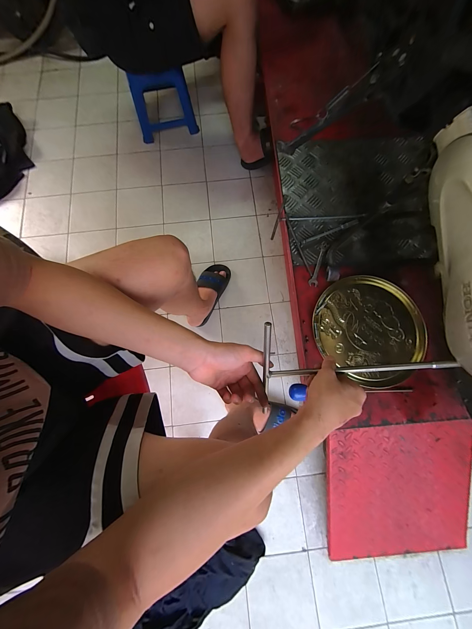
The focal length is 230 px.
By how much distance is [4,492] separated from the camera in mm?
200

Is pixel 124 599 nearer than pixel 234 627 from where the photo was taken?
Yes

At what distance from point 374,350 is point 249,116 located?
3.190 feet

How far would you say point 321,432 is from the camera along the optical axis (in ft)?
0.908

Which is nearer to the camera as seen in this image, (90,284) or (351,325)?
(90,284)

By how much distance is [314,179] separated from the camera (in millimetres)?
676

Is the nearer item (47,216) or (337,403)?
(337,403)

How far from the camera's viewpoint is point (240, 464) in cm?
26.9

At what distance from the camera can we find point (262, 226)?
3.299 feet

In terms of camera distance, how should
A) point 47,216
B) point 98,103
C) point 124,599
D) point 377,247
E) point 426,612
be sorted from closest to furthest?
point 124,599
point 377,247
point 426,612
point 47,216
point 98,103

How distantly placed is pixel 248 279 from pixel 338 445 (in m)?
0.636

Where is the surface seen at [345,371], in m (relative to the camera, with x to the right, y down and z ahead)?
(0.170, 0.089, 0.367)

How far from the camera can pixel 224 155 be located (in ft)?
3.668

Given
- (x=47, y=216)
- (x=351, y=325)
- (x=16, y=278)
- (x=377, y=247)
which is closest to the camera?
(x=16, y=278)

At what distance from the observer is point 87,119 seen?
1177mm

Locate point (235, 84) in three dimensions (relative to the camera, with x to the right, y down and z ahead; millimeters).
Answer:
(-3, -806, 823)

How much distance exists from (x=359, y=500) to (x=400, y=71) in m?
1.001

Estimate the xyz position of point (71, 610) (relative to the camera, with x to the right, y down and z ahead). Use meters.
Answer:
(-0.122, 0.220, 0.175)

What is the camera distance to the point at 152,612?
664 mm

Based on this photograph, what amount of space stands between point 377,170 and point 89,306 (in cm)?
83.7

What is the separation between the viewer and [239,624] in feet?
2.225

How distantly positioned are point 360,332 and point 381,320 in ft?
0.208

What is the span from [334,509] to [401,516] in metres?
0.206
